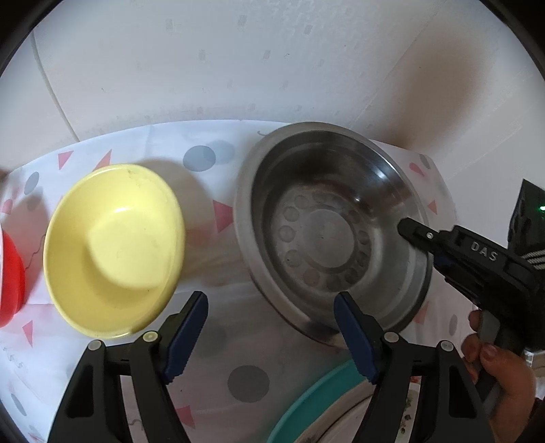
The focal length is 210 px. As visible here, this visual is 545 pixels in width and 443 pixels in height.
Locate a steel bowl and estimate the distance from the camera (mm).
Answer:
(327,225), 197 mm

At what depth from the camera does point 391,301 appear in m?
0.147

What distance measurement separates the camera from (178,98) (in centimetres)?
17.4

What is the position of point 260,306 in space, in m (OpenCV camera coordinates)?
(-0.008, 0.058, 0.158)

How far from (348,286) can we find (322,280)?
26 mm

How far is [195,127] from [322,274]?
20.0 centimetres

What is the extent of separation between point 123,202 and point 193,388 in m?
0.159

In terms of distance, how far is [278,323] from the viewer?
0.513 feet

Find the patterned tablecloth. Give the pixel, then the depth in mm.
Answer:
(218, 340), 141 mm

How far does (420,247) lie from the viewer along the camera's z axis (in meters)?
0.154

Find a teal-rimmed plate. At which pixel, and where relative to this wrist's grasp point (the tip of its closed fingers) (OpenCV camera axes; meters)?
[316,402], offset (0.038, 0.101, -0.006)

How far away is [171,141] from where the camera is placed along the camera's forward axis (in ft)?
0.603

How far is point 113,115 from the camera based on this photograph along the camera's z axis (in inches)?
6.14

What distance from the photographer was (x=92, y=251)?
12.8cm

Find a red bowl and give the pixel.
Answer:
(10,279)

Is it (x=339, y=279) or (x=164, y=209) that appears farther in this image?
(x=339, y=279)

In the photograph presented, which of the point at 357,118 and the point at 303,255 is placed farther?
the point at 357,118

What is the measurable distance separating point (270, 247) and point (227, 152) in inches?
4.18

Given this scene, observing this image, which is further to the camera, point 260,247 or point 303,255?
point 303,255

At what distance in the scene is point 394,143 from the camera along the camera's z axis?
327mm

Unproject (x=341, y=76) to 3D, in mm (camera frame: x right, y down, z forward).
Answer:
(85, -188, 187)

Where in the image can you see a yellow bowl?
(112,252)
